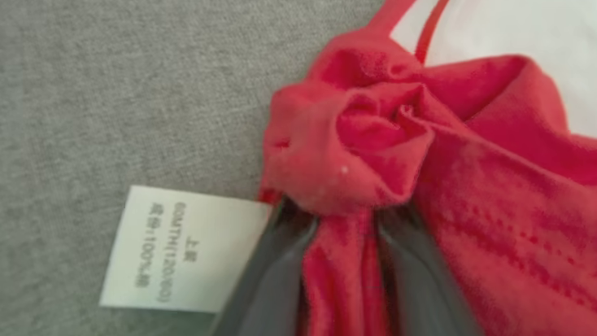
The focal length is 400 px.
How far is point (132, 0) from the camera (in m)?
0.109
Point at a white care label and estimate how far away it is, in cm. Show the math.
Location: (180, 249)
Edges: (177, 310), (193, 192)
Span in the image = √((193 − 177)² + (310 − 192)²) = 119 px
Real span ≈ 2.6 cm
Distance from the camera = focal length × real span / span in the image = 400 × 2.6 / 119 = 8.7 cm
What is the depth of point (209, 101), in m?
0.106
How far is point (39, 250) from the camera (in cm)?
8.0
